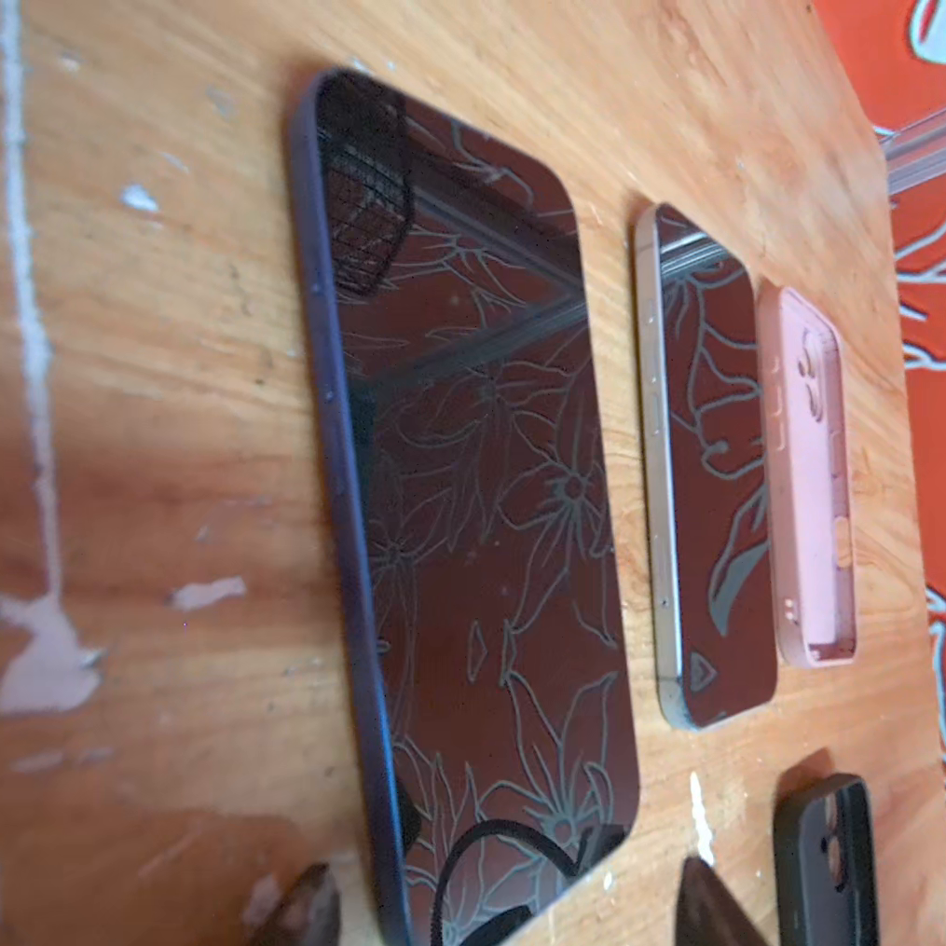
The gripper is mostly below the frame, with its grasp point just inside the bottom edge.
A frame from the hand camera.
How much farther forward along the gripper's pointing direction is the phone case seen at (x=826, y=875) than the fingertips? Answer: 10.1 centimetres
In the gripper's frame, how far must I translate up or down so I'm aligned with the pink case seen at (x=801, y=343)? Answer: up 3.4 centimetres
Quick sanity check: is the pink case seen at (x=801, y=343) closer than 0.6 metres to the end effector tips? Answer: yes
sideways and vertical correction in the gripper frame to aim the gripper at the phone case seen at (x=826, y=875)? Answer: right 13.1 centimetres, then down 13.3 centimetres
